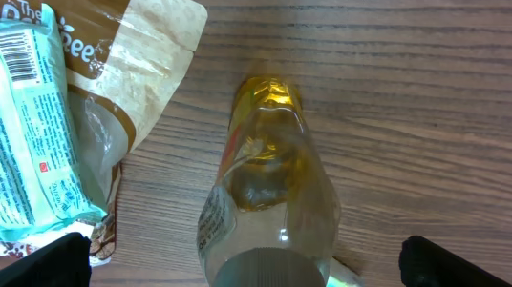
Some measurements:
(1) To push the teal packet @ <12, 133> toward the bottle @ <269, 215>, should I put my hand on the left or right side of the teal packet @ <12, 133>, as seen from the camera?
Solution: left
(2) Putting the teal packet @ <12, 133> into the spot the bottle @ <269, 215> currently occupies means moving it which way in the image, right or left?
Solution: right
(3) If you ran a tape measure from the lens to each object, which of the teal packet @ <12, 133> or the bottle @ <269, 215> would give the smaller reading?
Solution: the bottle
